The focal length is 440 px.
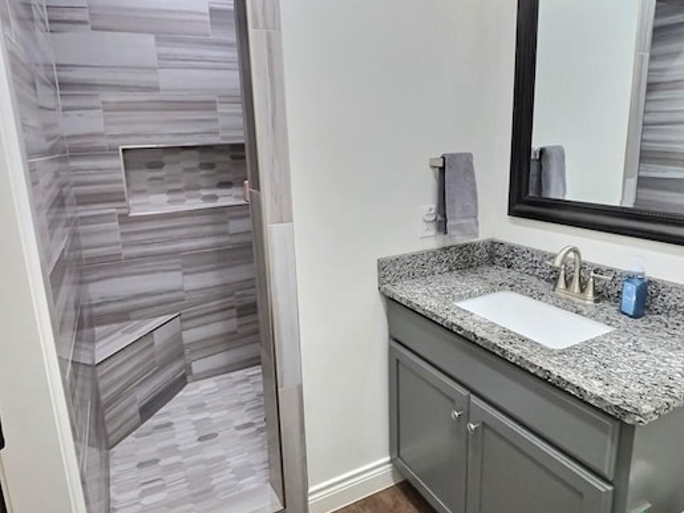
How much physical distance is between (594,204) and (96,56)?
2.42 m

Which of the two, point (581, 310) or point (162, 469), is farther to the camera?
point (162, 469)

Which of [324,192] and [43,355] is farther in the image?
[324,192]

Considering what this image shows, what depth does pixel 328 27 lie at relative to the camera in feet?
4.78

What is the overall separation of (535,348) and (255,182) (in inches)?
40.2

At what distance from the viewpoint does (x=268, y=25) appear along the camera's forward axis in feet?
4.43

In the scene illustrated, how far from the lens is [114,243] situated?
245cm

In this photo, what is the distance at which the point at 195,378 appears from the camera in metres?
2.86

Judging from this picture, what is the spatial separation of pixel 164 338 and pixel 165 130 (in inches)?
48.3

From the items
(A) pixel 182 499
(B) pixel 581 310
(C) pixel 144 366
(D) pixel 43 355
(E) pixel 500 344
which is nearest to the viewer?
(D) pixel 43 355

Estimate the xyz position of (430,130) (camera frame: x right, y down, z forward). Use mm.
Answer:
(356, -506, 1741)

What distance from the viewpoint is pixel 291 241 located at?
155 centimetres

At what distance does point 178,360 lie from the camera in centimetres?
275

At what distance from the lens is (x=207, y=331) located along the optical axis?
284cm

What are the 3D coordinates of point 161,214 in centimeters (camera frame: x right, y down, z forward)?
(-106, -25, 251)

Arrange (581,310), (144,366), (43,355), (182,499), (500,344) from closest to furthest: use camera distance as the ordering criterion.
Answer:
(43,355) → (500,344) → (581,310) → (182,499) → (144,366)

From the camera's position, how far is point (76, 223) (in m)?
2.27

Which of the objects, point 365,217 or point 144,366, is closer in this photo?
point 365,217

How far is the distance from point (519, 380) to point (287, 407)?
0.86 m

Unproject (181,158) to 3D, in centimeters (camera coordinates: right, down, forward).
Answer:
(-96, -58, 255)

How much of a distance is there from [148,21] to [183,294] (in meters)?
1.57

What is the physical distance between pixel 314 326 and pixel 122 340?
1.30 metres

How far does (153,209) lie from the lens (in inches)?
99.5
